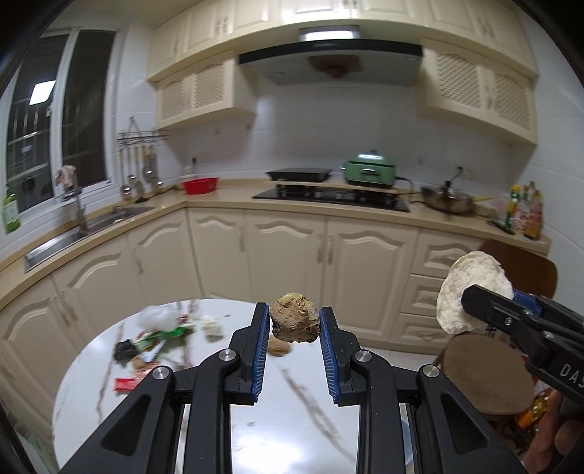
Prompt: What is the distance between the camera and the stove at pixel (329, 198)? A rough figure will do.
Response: ~1.08 meters

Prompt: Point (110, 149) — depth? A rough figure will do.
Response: ~1.13 meters

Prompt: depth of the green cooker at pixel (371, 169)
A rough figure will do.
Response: ~0.94 meters

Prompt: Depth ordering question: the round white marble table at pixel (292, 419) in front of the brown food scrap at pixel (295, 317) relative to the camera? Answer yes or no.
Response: no

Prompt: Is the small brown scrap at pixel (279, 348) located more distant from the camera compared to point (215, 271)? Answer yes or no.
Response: no

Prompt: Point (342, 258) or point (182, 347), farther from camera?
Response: point (342, 258)

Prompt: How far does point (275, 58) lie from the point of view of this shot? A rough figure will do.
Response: ~0.86 meters

